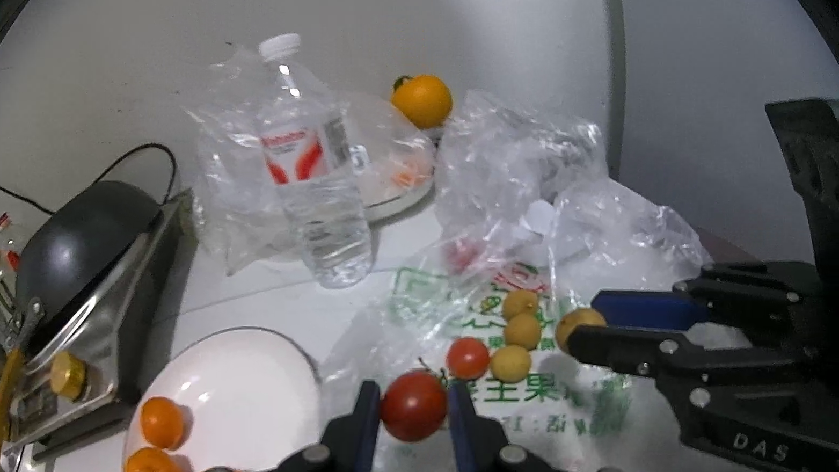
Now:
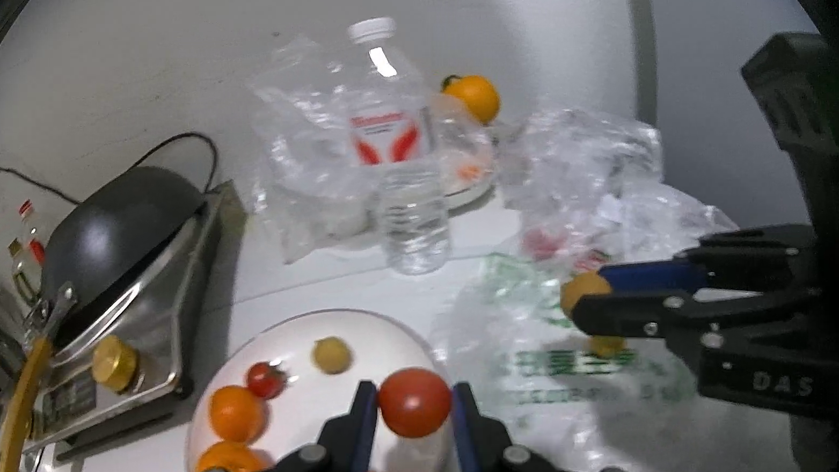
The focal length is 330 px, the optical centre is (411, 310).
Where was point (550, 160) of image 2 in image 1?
[469, 167]
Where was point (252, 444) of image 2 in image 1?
[175, 450]
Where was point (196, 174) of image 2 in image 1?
[155, 185]
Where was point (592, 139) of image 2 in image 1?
[520, 140]
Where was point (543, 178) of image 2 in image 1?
[461, 186]
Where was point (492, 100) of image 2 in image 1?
[444, 99]
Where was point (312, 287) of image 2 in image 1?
[244, 300]
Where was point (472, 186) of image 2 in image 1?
[404, 194]
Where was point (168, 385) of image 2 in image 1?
[108, 396]
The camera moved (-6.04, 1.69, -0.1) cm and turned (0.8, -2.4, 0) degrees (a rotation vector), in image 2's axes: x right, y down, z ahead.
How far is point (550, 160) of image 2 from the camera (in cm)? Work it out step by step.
In image 1: (469, 167)
Lens distortion: too large to triangulate
Estimated depth ≈ 23.6 cm
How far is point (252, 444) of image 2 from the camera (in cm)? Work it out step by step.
In image 1: (175, 450)
Lens distortion: too large to triangulate
Estimated depth ≈ 19.0 cm
